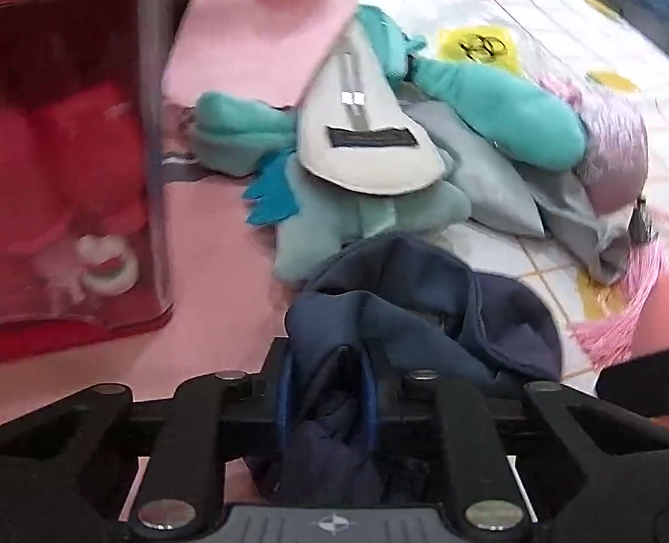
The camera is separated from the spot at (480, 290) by 187 millimetres.
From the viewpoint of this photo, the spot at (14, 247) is 137 millimetres away.
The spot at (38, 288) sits 149 millimetres from the camera.
